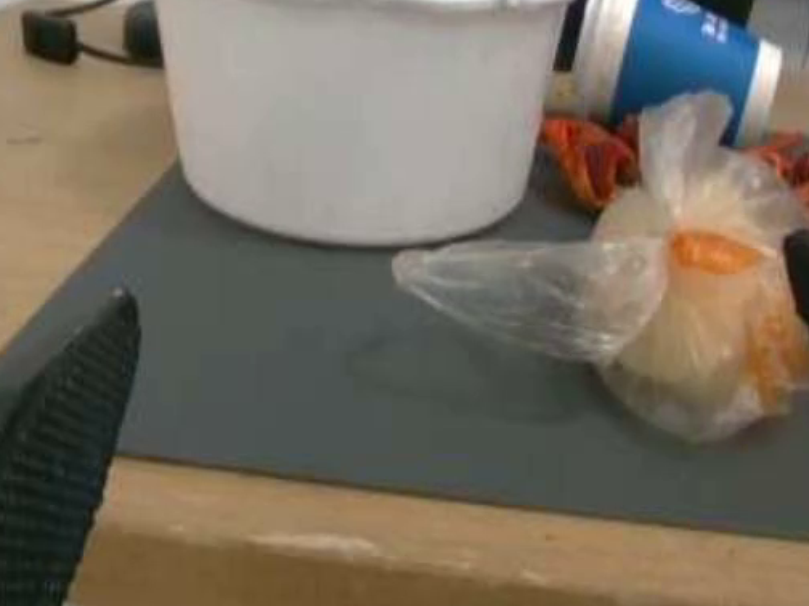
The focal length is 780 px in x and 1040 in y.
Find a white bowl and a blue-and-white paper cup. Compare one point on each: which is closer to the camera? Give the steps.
White bowl: at (352, 74), depth ≈ 32.9 cm
Blue-and-white paper cup: at (674, 53), depth ≈ 51.0 cm
Comparison: 32.9 < 51.0
Closer to the camera: white bowl
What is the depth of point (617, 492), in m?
0.24
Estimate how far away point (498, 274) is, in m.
0.26
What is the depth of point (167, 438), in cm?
24.5
